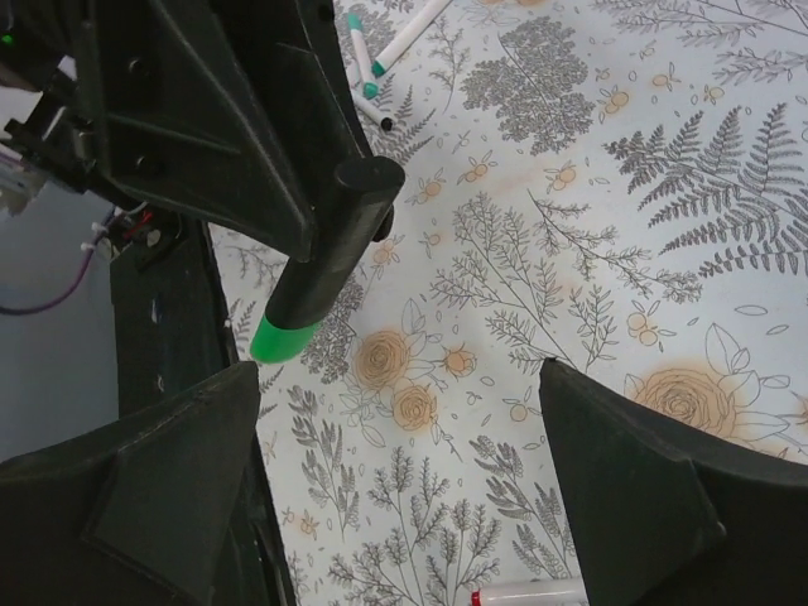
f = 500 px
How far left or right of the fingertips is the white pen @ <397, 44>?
7 millimetres left
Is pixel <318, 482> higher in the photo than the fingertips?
no
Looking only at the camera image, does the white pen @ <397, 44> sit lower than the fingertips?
no
